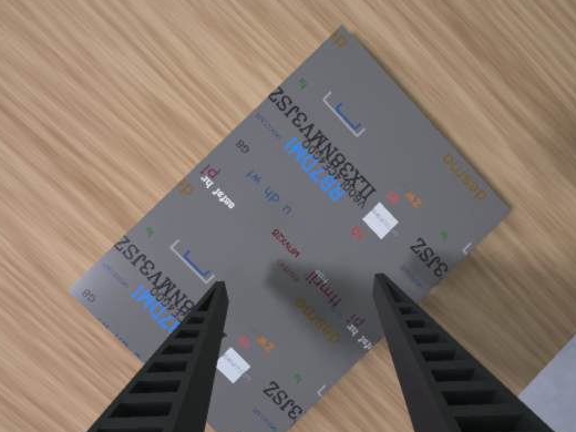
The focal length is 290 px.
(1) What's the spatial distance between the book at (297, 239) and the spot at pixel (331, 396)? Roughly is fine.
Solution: 95 mm
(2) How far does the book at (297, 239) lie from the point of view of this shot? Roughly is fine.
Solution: 154 mm
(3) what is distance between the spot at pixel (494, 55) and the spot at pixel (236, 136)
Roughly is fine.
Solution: 154 mm
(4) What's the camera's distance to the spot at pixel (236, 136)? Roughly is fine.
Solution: 152 mm
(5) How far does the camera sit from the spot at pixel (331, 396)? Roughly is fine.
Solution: 164 mm
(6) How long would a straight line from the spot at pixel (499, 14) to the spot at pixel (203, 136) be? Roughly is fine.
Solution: 181 mm
